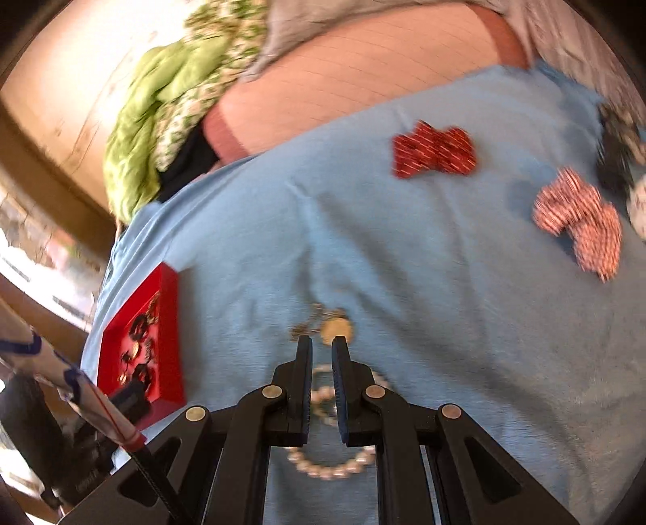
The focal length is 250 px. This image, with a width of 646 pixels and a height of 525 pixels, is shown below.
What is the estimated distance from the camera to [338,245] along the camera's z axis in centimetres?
23.2

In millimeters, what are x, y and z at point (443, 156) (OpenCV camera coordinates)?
(120, -117, 195)

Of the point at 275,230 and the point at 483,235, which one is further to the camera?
the point at 275,230

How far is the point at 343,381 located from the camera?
85mm

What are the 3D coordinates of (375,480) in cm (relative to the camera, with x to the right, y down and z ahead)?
(3.5, 12.4, 11.3)

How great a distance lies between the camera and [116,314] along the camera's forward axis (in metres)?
0.355

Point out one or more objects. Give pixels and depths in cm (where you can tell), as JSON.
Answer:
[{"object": "salmon-pink cushion", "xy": [363, 81], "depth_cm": 36.8}, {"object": "light blue cloth", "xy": [424, 250], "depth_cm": 18.6}, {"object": "fine chain", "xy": [338, 328]}, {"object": "red-and-white striped bow", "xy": [582, 222]}, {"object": "dark red patterned fabric bow", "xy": [434, 152], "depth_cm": 19.7}]

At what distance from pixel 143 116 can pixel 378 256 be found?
74.7 centimetres

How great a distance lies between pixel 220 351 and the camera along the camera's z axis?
0.234m

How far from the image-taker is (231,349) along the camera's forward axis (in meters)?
0.229

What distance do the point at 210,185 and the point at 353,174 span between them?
38.9 centimetres

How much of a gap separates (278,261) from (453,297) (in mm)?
176

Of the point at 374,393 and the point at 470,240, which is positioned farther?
the point at 470,240

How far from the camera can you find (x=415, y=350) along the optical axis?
0.150m

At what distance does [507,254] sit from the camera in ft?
0.483

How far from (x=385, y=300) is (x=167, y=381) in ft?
0.755

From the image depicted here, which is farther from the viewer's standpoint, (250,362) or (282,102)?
(282,102)

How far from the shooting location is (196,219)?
1.480 feet
